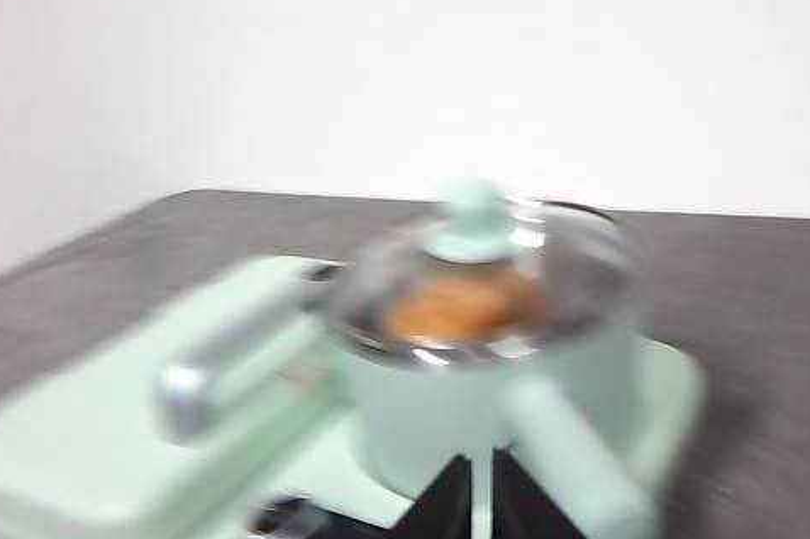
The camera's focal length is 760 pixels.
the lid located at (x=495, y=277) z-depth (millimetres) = 373
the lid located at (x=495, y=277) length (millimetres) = 150
